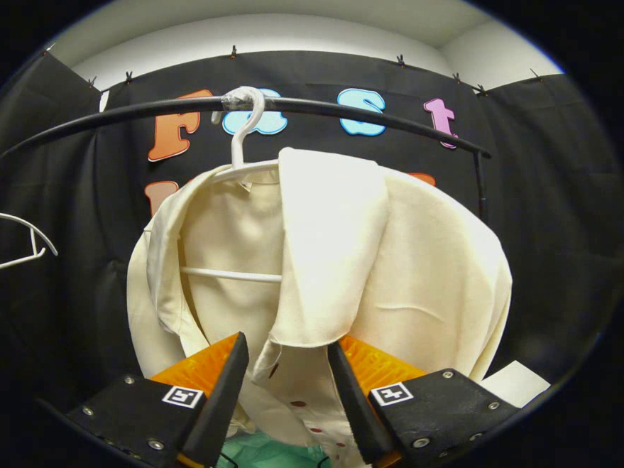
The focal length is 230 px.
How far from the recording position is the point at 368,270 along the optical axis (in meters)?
0.132

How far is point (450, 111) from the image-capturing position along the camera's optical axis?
812mm

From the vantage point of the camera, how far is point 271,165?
184 mm

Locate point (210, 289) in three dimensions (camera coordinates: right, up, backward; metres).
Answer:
(-0.110, -0.070, -0.225)

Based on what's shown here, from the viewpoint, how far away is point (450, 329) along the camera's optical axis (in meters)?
0.114

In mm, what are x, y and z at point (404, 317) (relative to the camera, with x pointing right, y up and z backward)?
(65, -64, -137)

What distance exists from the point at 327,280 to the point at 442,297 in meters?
0.078

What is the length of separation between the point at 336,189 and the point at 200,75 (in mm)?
1073

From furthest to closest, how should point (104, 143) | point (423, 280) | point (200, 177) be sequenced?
point (104, 143) → point (200, 177) → point (423, 280)

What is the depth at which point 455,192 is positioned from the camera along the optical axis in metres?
0.839

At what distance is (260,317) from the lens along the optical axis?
0.217 m

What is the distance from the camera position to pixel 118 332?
0.629 metres

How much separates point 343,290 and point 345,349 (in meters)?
0.041

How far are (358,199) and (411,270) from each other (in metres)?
0.061

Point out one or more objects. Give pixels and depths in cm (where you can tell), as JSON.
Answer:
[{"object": "shirt", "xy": [396, 256], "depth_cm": 13.7}, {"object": "white sheet", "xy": [514, 382]}, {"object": "hamper", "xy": [269, 464]}]

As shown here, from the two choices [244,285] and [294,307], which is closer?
[294,307]

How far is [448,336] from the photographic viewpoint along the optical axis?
114 millimetres

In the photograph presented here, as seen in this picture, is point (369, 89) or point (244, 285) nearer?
point (244, 285)
